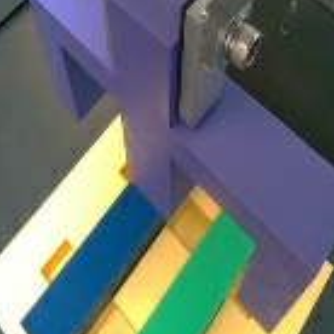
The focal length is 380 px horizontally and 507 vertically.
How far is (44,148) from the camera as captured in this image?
17.39 inches

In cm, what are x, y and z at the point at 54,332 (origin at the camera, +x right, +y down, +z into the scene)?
(-8.9, 9.8, 29.6)

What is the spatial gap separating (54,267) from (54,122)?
15.1cm

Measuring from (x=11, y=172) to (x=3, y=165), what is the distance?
0.012 m

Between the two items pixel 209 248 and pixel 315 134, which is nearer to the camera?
pixel 209 248

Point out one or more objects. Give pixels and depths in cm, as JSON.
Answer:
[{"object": "purple faces", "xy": [165, 68], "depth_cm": 12.6}]

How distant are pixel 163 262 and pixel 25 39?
0.310m

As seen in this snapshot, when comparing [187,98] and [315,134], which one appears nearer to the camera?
[187,98]

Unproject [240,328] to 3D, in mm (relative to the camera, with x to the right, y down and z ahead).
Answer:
(63, 103, 332)

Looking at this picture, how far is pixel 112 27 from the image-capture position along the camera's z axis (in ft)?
0.454

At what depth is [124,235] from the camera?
12.86 inches

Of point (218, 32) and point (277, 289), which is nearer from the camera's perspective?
point (218, 32)

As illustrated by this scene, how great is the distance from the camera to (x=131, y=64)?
5.58 inches

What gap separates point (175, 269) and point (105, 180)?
0.095 metres

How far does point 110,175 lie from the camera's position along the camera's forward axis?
0.375 meters

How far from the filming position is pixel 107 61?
16.0 cm

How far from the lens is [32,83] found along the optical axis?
474mm

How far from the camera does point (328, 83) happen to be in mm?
337
